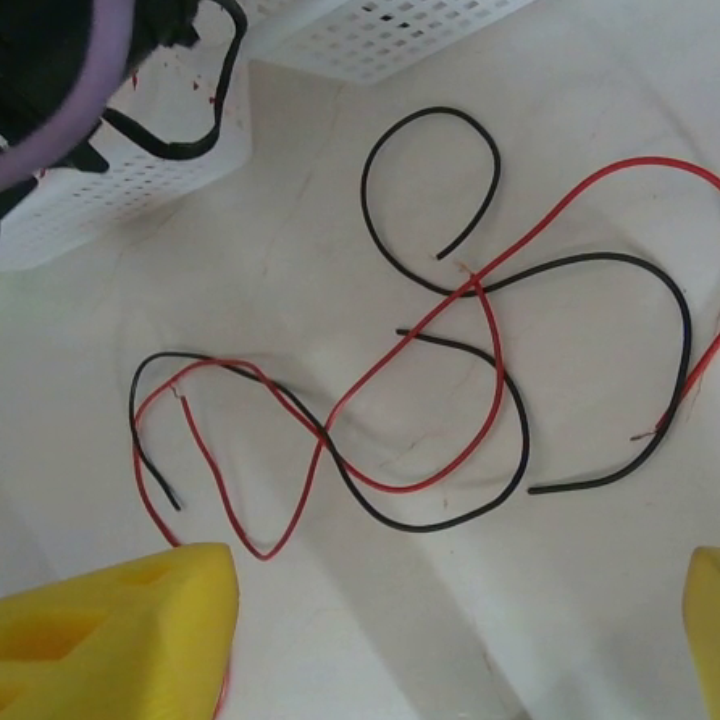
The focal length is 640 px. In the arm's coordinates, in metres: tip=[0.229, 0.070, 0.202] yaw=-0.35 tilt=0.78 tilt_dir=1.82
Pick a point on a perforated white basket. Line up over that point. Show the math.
Perforated white basket: pixel (378, 16)
Where the gripper would land: (689, 495)
Gap right in the picture ~ -0.107 m
Gap up in the picture ~ 0.205 m
Picture right, in the arm's axes = (cos(yaw), sin(yaw)) = (cos(-0.35), sin(-0.35)) = (0.939, -0.343)
Picture up, in the arm's axes = (-sin(yaw), cos(yaw)) = (0.343, 0.939)
Move = gap right * picture right + gap up * picture up = -0.107 * (0.939, -0.343) + 0.205 * (0.343, 0.939) = (-0.030, 0.229) m
Goal = tip + move = (0.229, 0.070) + (-0.030, 0.229) = (0.199, 0.299) m
Distance to move = sqrt((-0.030)**2 + 0.229**2) = 0.231 m
Lined up before moving (within 0.02 m)? 0.231 >= 0.02, so no
